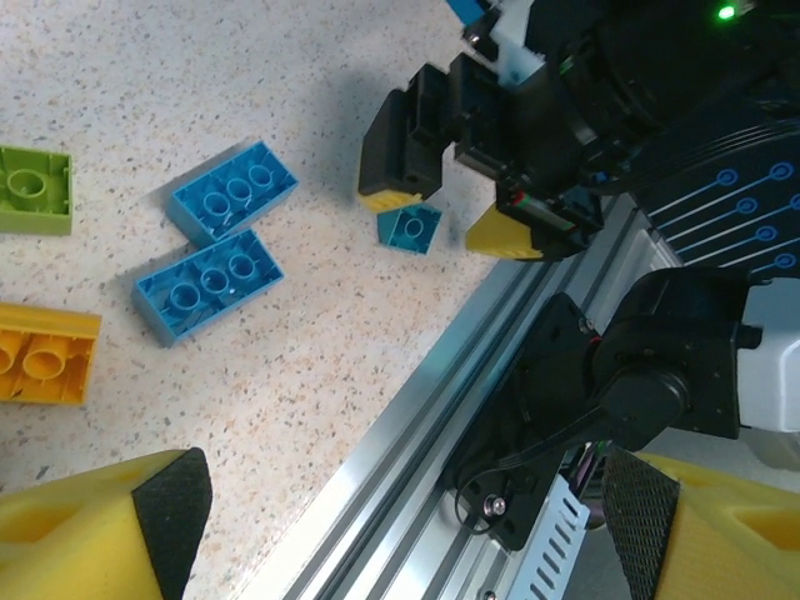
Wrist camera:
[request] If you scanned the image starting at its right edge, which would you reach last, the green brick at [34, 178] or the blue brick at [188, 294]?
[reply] the green brick
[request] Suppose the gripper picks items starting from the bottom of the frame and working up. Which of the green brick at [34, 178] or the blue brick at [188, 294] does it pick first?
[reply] the blue brick
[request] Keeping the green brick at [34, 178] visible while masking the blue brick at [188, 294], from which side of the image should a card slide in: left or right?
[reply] right
